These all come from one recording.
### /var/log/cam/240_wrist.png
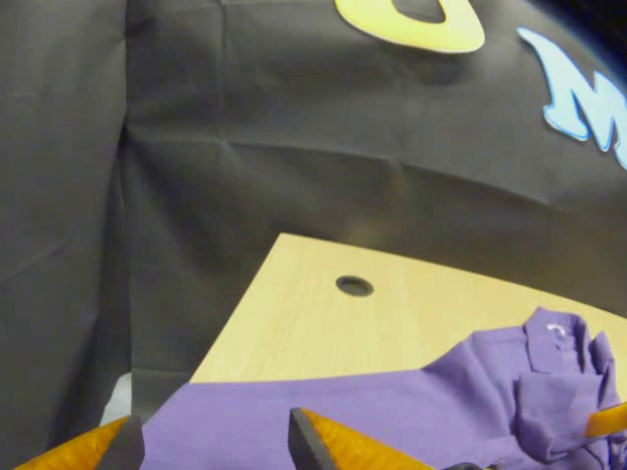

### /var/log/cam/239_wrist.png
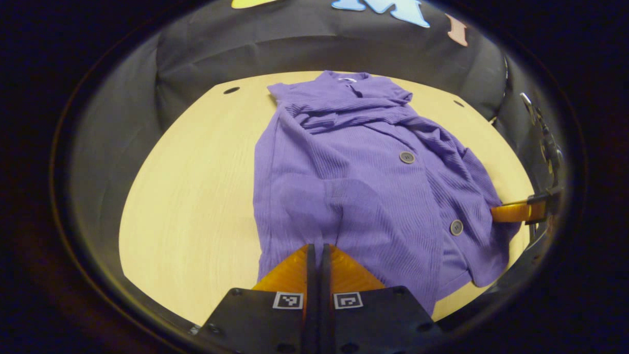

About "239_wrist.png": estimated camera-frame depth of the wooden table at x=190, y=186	19.9 cm
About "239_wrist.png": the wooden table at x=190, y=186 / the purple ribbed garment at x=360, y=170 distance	24.7 cm
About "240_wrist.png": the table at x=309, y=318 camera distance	39.9 cm
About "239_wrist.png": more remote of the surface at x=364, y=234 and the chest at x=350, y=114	The chest at x=350, y=114
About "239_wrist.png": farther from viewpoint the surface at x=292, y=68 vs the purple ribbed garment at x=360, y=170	The surface at x=292, y=68
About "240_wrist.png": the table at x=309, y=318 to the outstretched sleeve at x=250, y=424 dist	19.5 cm
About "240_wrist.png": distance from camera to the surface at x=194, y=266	76.0 cm
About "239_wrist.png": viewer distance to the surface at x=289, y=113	23.8 cm
